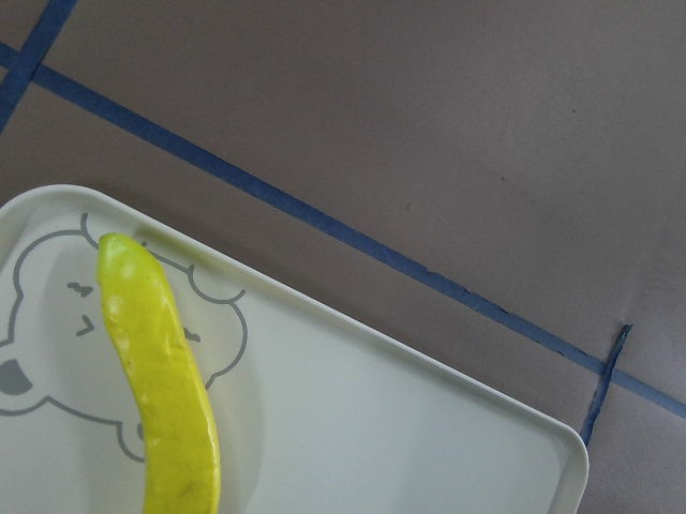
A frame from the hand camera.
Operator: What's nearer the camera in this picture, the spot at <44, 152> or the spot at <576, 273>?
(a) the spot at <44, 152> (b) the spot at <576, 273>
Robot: (a) the spot at <44, 152>
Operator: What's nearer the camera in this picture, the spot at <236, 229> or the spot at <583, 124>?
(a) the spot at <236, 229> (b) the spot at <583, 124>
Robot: (a) the spot at <236, 229>
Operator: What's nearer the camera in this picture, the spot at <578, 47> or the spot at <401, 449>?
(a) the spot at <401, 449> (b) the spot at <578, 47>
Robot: (a) the spot at <401, 449>
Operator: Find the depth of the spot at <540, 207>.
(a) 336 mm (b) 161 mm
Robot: (a) 336 mm
